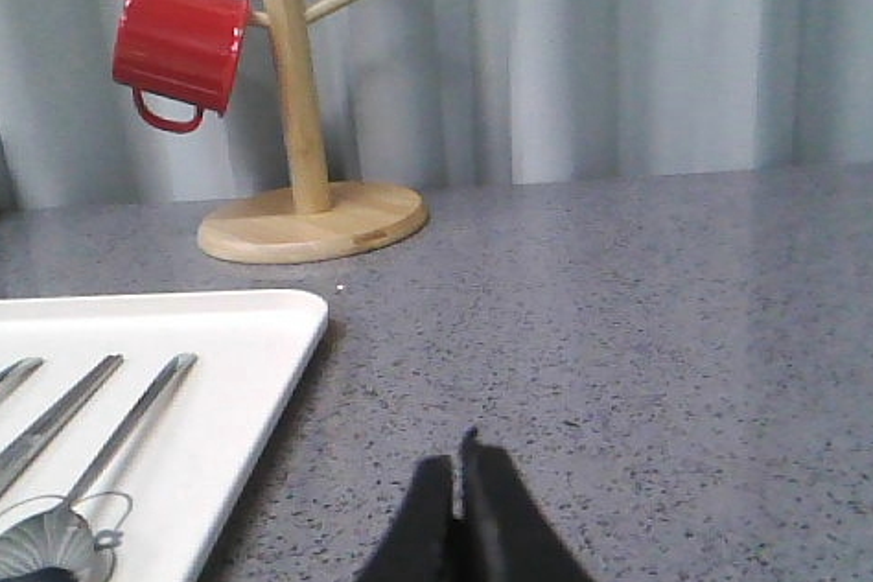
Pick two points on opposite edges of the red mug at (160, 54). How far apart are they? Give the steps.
True size ≈ 6.5 cm
Edge pixels: (117, 44), (234, 71)
Apparent size = √((234 - 117)² + (71 - 44)²) = 120 px
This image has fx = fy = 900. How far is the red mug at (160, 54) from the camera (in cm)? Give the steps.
Depth = focal length · true size / apparent size = 900 · 6.5 / 120 = 48.8 cm
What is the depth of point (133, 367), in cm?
41.6
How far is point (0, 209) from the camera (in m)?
0.71
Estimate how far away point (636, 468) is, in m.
0.31
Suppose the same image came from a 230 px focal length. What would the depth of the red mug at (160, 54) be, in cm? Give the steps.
Depth = focal length · true size / apparent size = 230 · 6.5 / 120 = 12.5 cm
